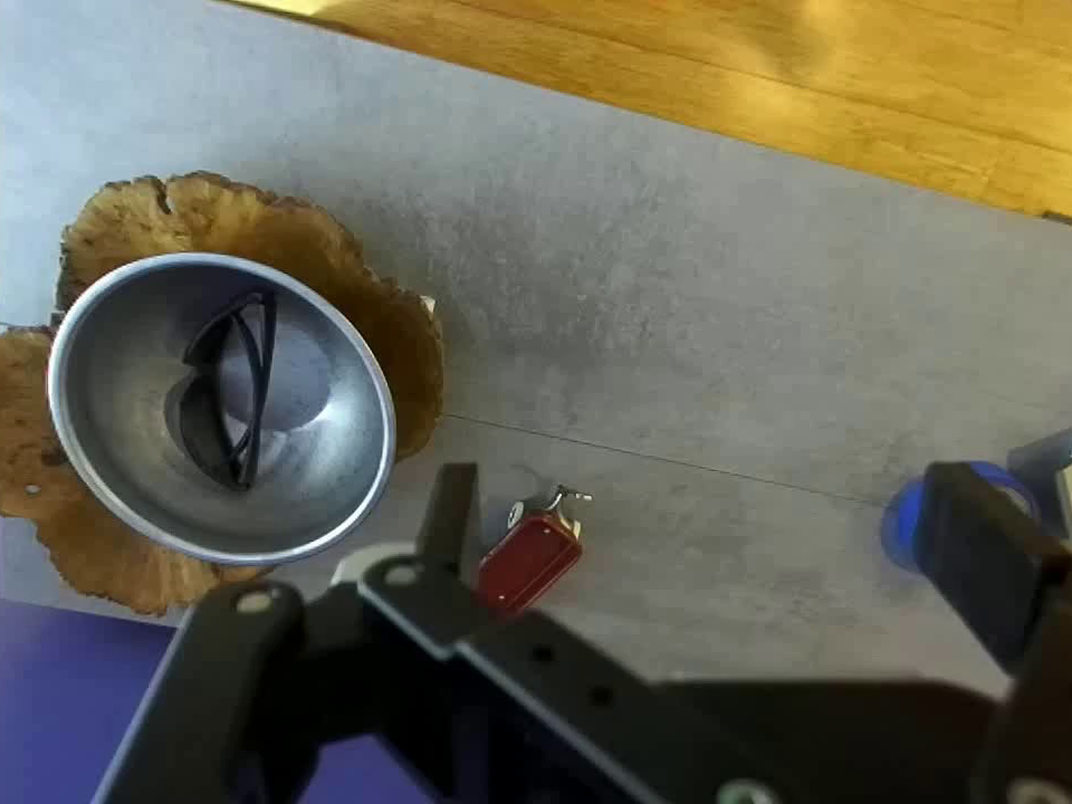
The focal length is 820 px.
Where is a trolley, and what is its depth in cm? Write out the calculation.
Location: (533, 557)
Opposite edges: (506, 529), (571, 567)
Size in the image = √((571 - 506)² + (567 - 529)²) = 75 px
Actual size ≈ 5.5 cm
Depth = focal length · actual size / size in the image = 820 · 5.5 / 75 = 60.1 cm
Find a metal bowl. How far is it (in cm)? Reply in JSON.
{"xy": [123, 447], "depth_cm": 51.3}
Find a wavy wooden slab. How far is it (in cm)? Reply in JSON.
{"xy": [318, 229], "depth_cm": 47.0}
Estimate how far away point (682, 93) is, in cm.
97.6
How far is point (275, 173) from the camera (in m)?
0.505
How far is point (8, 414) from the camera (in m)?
0.516
